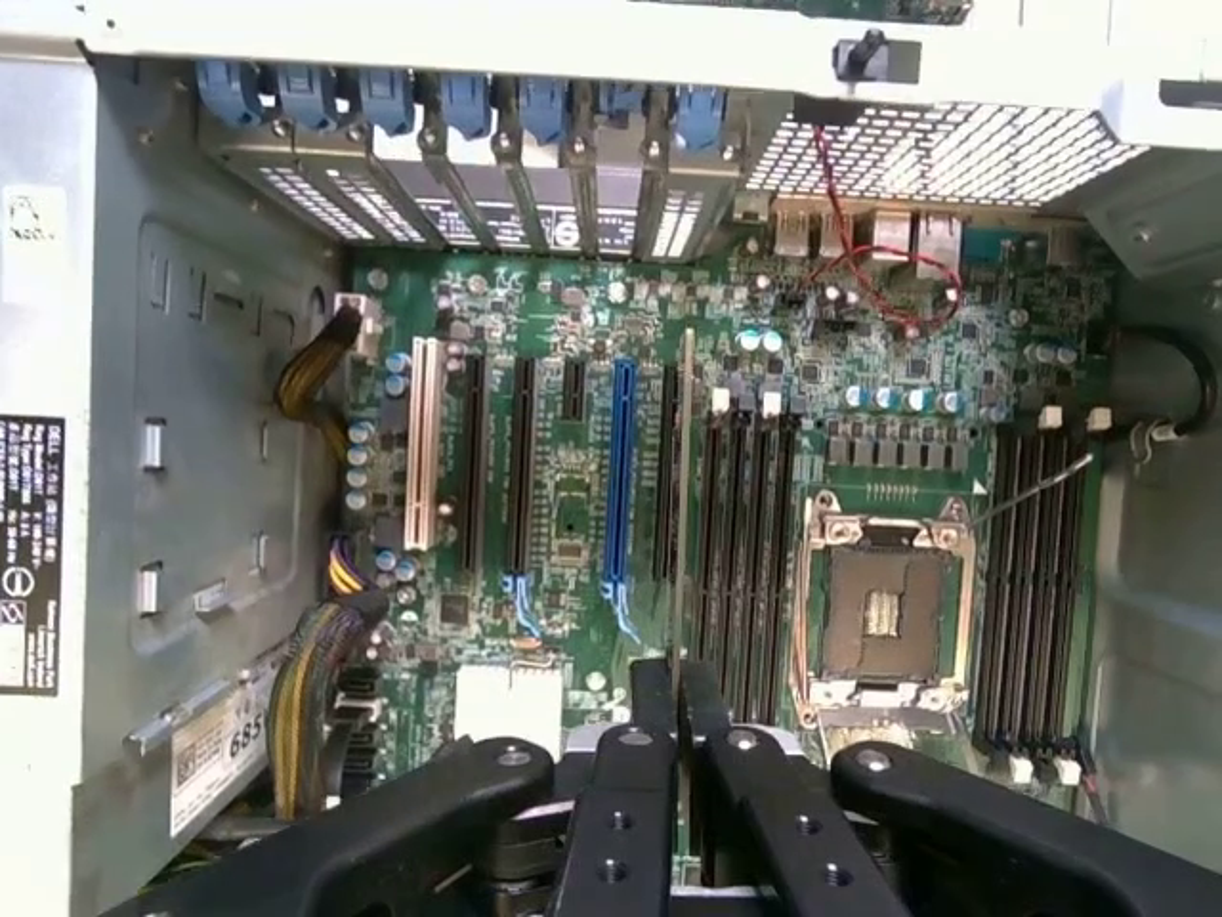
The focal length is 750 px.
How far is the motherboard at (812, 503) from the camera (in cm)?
31.8
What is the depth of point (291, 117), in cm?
19.9
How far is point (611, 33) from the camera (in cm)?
15.8
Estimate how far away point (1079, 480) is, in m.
0.317
